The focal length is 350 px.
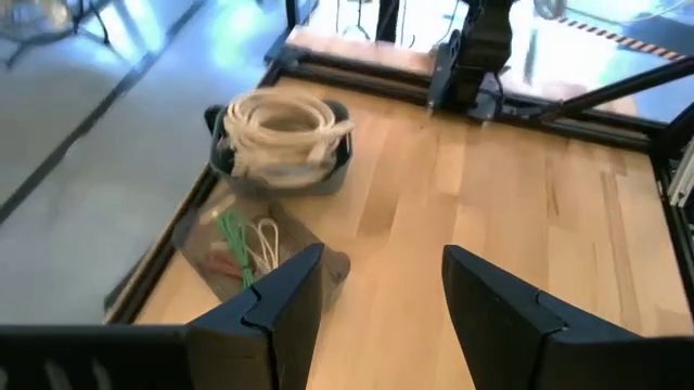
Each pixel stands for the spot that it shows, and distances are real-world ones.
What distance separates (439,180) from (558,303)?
529 millimetres

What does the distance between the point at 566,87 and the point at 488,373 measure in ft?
2.609

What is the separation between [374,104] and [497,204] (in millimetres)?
292

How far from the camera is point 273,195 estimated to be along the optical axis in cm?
54.2

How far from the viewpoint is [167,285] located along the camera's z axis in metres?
0.469

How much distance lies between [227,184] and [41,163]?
1564 millimetres

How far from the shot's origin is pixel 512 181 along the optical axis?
587 millimetres

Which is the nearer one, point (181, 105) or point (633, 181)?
point (633, 181)

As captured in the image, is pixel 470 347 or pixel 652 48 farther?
pixel 652 48

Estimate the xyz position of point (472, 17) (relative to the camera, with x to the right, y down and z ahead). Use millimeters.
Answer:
(191, -284, 547)

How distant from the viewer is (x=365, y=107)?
2.206 ft

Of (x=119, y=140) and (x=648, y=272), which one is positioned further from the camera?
(x=119, y=140)

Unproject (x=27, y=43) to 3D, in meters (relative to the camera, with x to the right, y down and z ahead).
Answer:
(-1.872, -0.898, 2.019)

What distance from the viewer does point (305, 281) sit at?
8.0 centimetres

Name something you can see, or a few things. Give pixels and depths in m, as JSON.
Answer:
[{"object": "grey tub", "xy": [284, 163], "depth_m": 0.452}]

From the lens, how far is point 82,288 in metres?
1.257

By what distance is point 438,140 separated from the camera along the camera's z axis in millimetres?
633

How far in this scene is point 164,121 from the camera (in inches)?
67.97
